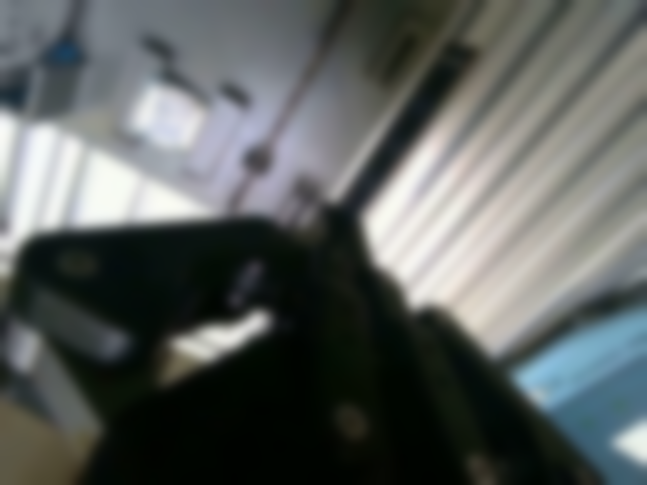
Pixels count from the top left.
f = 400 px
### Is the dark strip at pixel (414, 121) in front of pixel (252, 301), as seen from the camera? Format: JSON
{"value": false}

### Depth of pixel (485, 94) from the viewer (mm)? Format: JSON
{"value_mm": 235}

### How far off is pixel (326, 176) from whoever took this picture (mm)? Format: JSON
{"value_mm": 250}

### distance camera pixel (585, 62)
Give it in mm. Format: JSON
{"value_mm": 226}

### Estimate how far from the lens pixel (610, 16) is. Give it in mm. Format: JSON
{"value_mm": 215}

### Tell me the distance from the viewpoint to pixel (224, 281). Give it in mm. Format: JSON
{"value_mm": 103}

